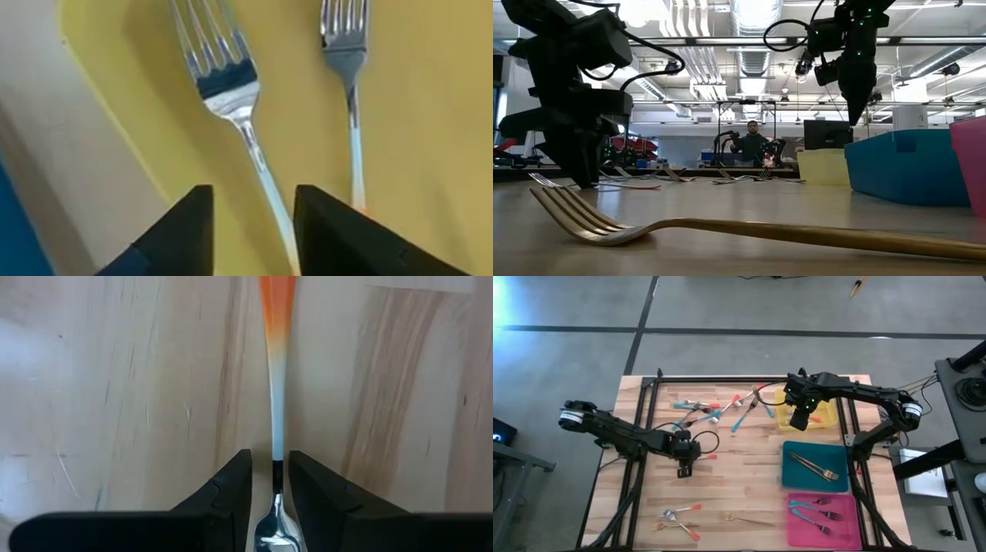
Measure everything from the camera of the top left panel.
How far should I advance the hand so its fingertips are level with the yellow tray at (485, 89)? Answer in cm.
12.5
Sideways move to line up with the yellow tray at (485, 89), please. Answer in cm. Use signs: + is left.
-11.7
